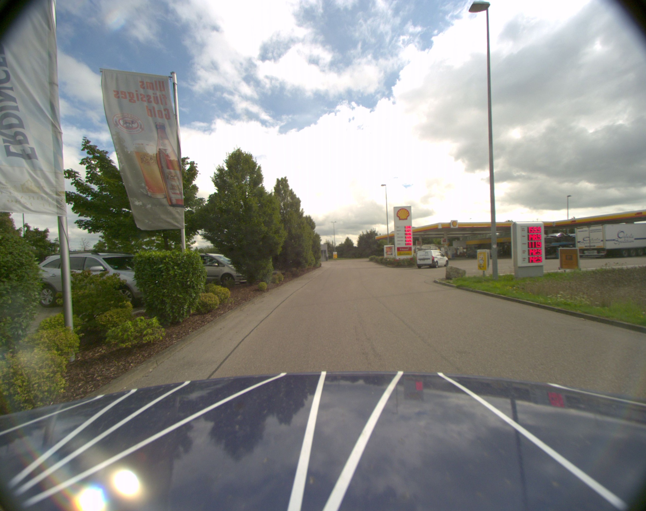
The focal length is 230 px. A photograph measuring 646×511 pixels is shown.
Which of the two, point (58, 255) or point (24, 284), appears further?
point (58, 255)

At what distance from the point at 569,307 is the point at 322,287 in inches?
337

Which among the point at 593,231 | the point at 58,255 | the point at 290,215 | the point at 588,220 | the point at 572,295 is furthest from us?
the point at 588,220

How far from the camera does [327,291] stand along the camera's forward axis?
1010cm

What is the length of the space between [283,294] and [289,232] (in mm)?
7707

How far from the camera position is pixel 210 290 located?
26.7 feet

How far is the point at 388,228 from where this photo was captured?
116 ft

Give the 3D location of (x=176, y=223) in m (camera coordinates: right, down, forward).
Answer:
(-4.06, -0.95, 6.24)

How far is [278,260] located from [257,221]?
20.9 ft

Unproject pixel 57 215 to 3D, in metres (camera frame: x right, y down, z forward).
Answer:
(-3.89, -0.62, 3.30)

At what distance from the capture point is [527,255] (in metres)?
10.1

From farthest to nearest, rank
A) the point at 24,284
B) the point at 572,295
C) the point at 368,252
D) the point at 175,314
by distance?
the point at 368,252
the point at 572,295
the point at 175,314
the point at 24,284

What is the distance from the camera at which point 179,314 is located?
4496 millimetres

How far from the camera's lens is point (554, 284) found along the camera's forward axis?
782 centimetres

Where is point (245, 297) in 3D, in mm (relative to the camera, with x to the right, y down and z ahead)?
(-2957, 1480, 8547)

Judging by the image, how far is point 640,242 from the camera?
27497 mm

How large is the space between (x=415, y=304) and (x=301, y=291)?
5167 millimetres

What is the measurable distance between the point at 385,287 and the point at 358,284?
5.61 feet

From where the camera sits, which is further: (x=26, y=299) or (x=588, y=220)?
(x=588, y=220)

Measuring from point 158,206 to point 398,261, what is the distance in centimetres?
2334

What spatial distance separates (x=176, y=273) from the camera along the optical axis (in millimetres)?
4376

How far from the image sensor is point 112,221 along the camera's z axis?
871 cm

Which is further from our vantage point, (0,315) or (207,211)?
(207,211)
